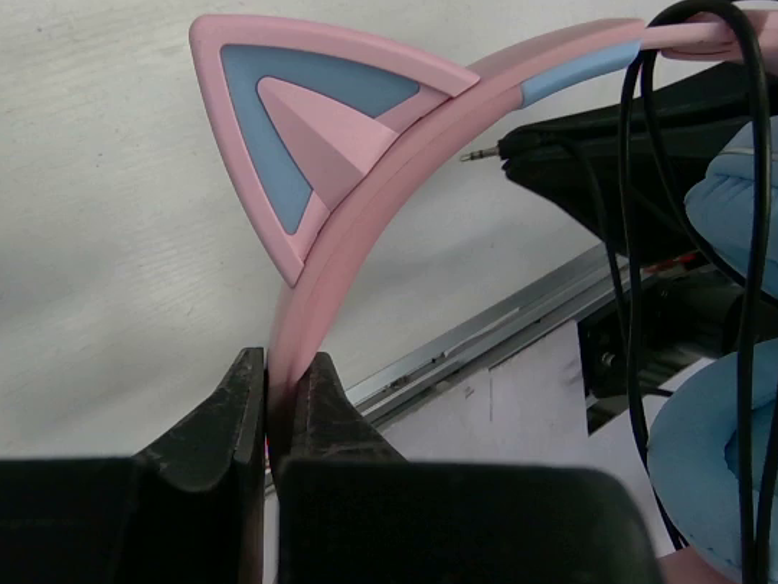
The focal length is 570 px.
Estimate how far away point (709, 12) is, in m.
0.107
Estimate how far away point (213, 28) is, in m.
0.099
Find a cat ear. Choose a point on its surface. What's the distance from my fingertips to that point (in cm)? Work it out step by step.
Where the fingertips would meet: pixel (290, 363), depth ~ 14.9 cm
Cat ear: pixel (294, 137), depth ~ 10.5 cm
Forward = object depth - fingertip depth = 10.5 - 14.9 = -4.4 cm
Right of the fingertips ~ 0.2 cm
Down from the fingertips ~ -4.7 cm
Distance = sqrt(forward**2 + right**2 + down**2) = sqrt((-4.4)**2 + 0.2**2 + (-4.7)**2) = 6.4 cm
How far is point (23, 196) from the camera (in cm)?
24.9
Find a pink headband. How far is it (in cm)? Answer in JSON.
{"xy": [358, 237], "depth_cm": 11.1}
